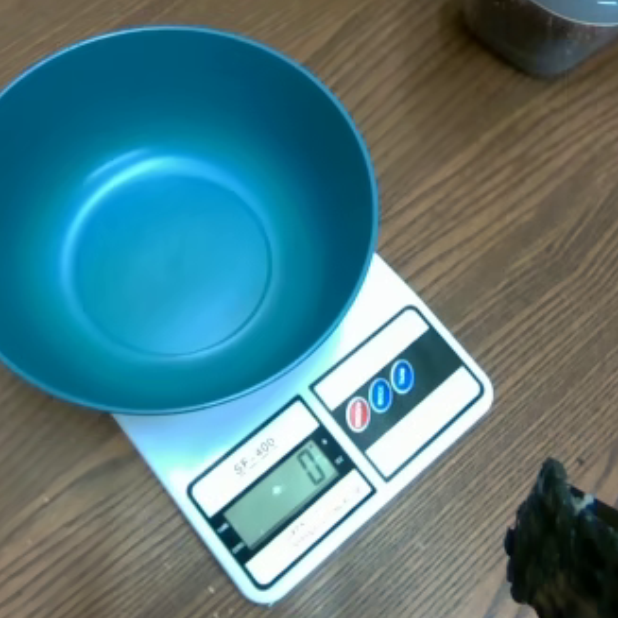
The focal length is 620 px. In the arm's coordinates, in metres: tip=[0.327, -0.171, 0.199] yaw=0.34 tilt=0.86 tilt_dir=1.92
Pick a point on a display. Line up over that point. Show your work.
Display: at (295, 480)
Where the gripper would land: (236, 538)
Offset right in the picture ≈ 0.027 m
Offset up in the picture ≈ 0.024 m
Picture right, in the arm's axes = (cos(yaw), sin(yaw)) = (cos(0.34), sin(0.34)) = (0.943, 0.333)
Picture up, in the arm's axes = (-sin(yaw), cos(yaw)) = (-0.333, 0.943)
Move = offset right * picture right + offset up * picture up = 0.027 * (0.943, 0.333) + 0.024 * (-0.333, 0.943) = (0.017, 0.032) m
New position = tip + move = (0.327, -0.171) + (0.017, 0.032) = (0.344, -0.139) m
Distance to move = sqrt(0.017^2 + 0.032^2) = 0.036 m
Lined up before moving (within 0.02 m)? 0.036 >= 0.02, so no
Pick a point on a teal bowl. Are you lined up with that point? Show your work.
Teal bowl: at (161, 214)
Where the gripper would land: (236, 538)
Offset right in the picture ≈ -0.037 m
Offset up in the picture ≈ 0.149 m
Picture right, in the arm's axes = (cos(yaw), sin(yaw)) = (cos(0.34), sin(0.34)) = (0.943, 0.333)
Picture up, in the arm's axes = (-sin(yaw), cos(yaw)) = (-0.333, 0.943)
Move = offset right * picture right + offset up * picture up = -0.037 * (0.943, 0.333) + 0.149 * (-0.333, 0.943) = (-0.085, 0.128) m
New position = tip + move = (0.327, -0.171) + (-0.085, 0.128) = (0.242, -0.043) m
Distance to move = sqrt((-0.085)^2 + 0.128^2) = 0.154 m
Lined up (within 0.02 m)? 0.154 >= 0.02, so no
